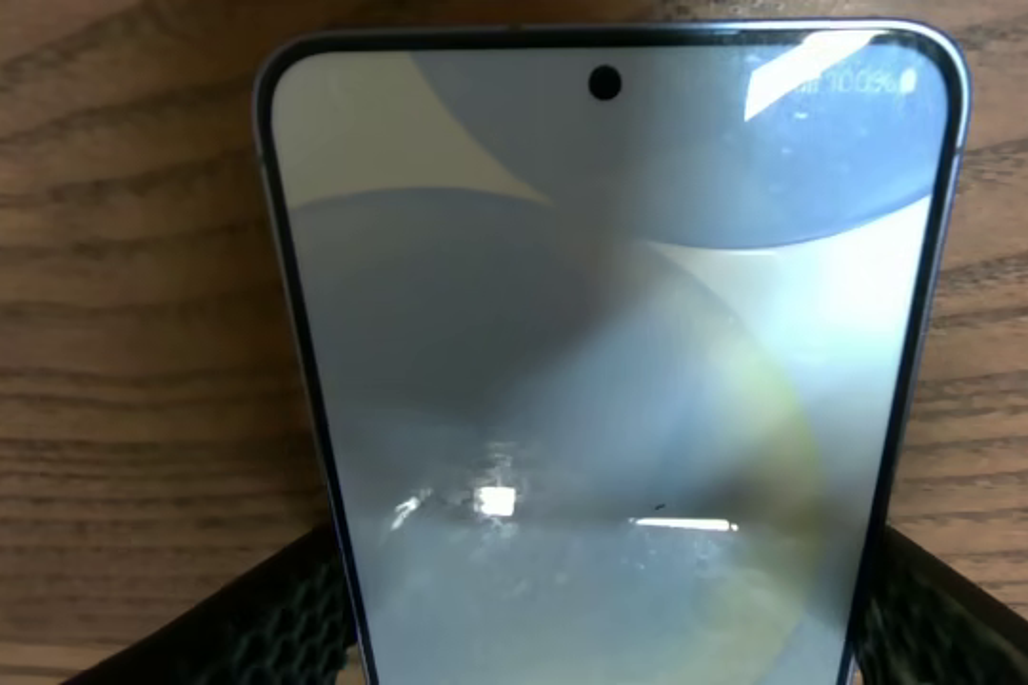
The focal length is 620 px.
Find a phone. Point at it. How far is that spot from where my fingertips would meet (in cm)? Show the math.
Where the fingertips would meet: pixel (581, 562), depth ~ 9.5 cm
Phone: pixel (610, 217), depth ~ 6.2 cm
Ahead = object depth - fingertip depth = 6.2 - 9.5 = -3.3 cm
Right of the fingertips ~ 0.3 cm
Down from the fingertips ~ -4.6 cm
Total distance = sqrt(ahead**2 + right**2 + down**2) = sqrt((-3.3)**2 + 0.3**2 + (-4.6)**2) = 5.7 cm
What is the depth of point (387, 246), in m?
0.07
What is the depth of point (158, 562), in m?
0.10
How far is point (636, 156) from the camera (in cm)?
6.0
